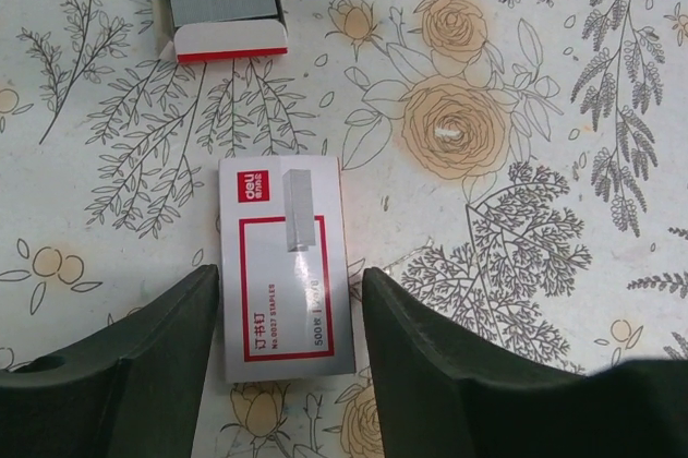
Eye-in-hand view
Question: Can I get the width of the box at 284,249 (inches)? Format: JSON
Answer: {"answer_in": 1.5}

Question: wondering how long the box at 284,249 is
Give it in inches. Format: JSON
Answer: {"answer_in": 2.7}

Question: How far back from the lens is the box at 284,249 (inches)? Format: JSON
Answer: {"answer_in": 5.7}

